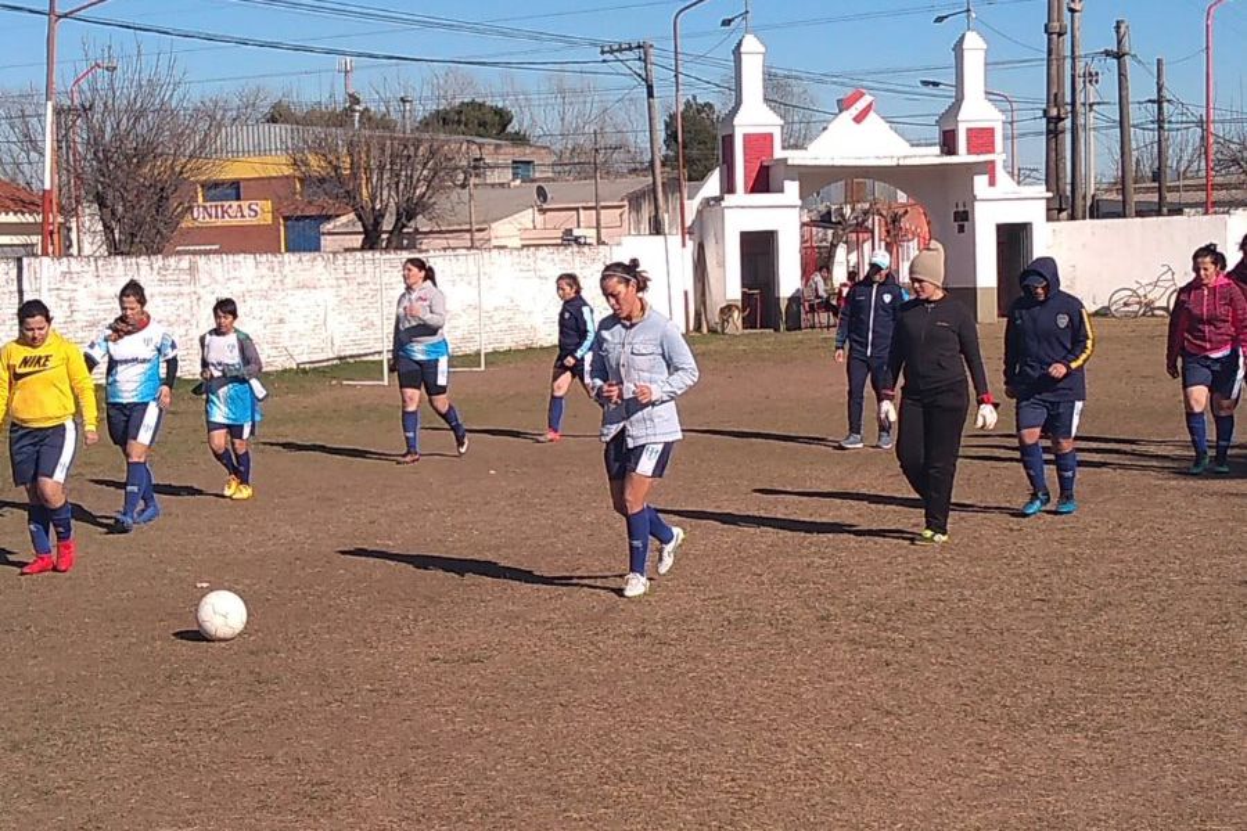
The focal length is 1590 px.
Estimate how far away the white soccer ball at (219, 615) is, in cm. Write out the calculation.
Opposite edges: (196, 615), (248, 615)
Real span ≈ 27.8 cm
Span in the image = 248 - 196 = 52 px
Distance = focal length × real span / span in the image = 1590 × 27.8 / 52 = 850.0 cm
